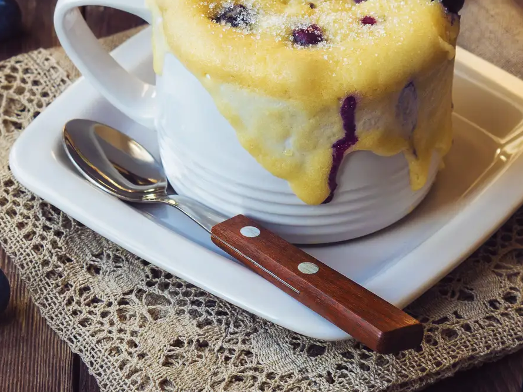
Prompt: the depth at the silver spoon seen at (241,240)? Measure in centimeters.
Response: about 53.0 centimeters

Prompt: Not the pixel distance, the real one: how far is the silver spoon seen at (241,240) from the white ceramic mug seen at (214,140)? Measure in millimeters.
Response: about 33 millimeters

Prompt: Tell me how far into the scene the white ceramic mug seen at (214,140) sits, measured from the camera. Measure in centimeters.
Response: about 53.3 centimeters

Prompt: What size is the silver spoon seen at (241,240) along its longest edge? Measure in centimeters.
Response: about 12.9 centimeters

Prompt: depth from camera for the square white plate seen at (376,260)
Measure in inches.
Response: about 21.5 inches

